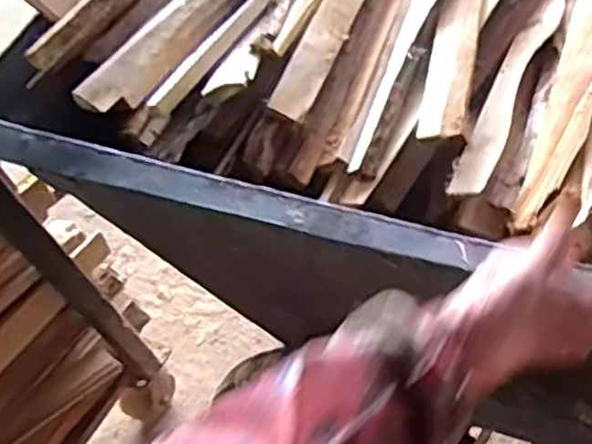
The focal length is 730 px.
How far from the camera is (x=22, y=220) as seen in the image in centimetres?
113.3

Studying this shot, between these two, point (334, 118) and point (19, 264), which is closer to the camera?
point (334, 118)

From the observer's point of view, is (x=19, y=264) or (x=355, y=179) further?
(x=19, y=264)

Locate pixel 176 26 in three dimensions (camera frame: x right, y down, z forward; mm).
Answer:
(-132, -229, 918)

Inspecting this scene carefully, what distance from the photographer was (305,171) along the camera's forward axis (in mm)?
833

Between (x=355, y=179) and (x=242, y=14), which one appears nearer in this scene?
(x=355, y=179)

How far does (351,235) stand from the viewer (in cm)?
69.6

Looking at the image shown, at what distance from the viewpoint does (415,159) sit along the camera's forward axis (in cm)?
86.1

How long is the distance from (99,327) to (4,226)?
28.7 cm

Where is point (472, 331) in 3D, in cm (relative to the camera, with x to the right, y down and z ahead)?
(10.5, 6.5, 42.0)

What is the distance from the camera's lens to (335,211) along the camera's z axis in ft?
2.344

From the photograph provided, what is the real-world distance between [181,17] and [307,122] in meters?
0.207

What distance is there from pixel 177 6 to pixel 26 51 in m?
0.186

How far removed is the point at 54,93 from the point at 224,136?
0.176 m

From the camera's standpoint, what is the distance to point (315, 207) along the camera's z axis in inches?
28.43

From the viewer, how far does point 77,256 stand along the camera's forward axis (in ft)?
4.171

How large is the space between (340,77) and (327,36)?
51 mm

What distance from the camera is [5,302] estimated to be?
1.170 meters

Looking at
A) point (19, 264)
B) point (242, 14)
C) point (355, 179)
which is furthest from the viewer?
point (19, 264)

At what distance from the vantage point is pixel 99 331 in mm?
1340

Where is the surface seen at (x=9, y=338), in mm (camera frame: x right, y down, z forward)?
(-409, 175, 1198)

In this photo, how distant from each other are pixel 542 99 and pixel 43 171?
0.554m

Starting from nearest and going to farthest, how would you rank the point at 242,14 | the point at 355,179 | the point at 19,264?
the point at 355,179, the point at 242,14, the point at 19,264
